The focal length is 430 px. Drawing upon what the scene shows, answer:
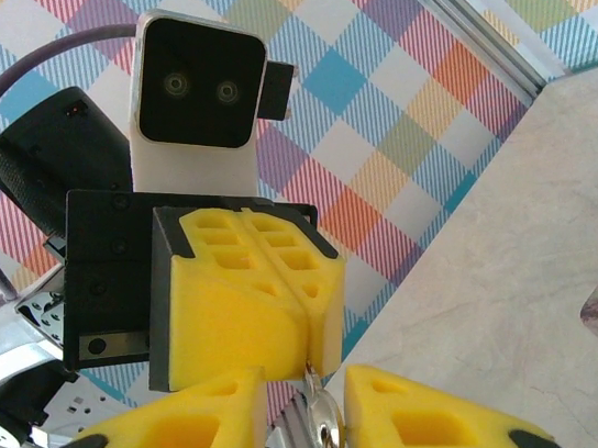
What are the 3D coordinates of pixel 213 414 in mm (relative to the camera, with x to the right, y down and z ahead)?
(-14, 32, 71)

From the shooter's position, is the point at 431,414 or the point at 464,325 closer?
the point at 431,414

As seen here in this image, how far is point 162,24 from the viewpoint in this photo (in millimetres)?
140

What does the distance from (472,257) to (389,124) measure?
0.303 meters

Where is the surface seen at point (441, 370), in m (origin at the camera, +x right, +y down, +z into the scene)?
(0.170, 0.175, 0.513)

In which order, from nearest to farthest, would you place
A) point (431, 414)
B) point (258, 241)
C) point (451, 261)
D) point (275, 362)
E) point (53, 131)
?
1. point (431, 414)
2. point (275, 362)
3. point (258, 241)
4. point (53, 131)
5. point (451, 261)

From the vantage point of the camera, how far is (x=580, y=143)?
572 millimetres

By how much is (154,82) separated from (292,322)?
9.9 centimetres

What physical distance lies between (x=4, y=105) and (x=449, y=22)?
772 millimetres

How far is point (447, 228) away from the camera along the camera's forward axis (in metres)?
0.722

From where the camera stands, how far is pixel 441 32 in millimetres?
801

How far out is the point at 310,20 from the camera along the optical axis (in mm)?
753

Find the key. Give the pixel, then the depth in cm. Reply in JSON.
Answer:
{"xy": [314, 385], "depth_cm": 9.5}

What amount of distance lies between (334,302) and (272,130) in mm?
671

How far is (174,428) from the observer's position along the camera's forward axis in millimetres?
72

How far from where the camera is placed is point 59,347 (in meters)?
0.316

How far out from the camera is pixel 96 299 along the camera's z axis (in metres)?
0.150

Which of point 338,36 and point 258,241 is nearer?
point 258,241
